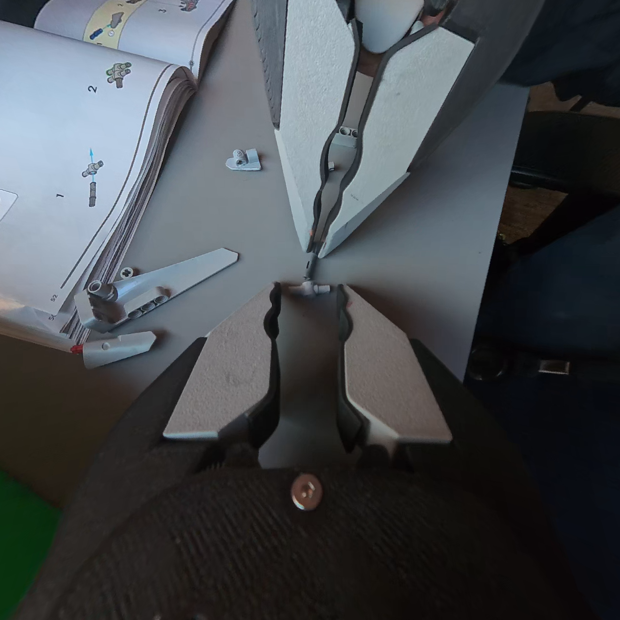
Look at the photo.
**Compare the spot at pixel <175, 573> with the spot at pixel <173, 430>: which one is closer to the camera? Use a full sentence.**
Of the spot at pixel <175, 573> and the spot at pixel <173, 430>, the one in front from the camera's view is the spot at pixel <175, 573>.

**Ranking the spot at pixel <253, 370> and the spot at pixel <188, 261> by distance from the camera, which comes out farther? Use a full sentence.**
Given the spot at pixel <253, 370> and the spot at pixel <188, 261>, the farther one from the lens is the spot at pixel <188, 261>.

**I want to know how far the spot at pixel <173, 277> is from the camera. Use a full sentence.**
The distance from the camera to the spot at pixel <173, 277> is 154 mm.

**Along the viewing direction, how far away is the spot at pixel <608, 452>? Use a full sentence.**
Along the camera's viewing axis, the spot at pixel <608, 452> is 123 mm out.

**Could you work out the distance between the spot at pixel <188, 261> and the spot at pixel <173, 430>? Use a full sentence.**
Taking depth into account, the spot at pixel <188, 261> and the spot at pixel <173, 430> are 117 mm apart.

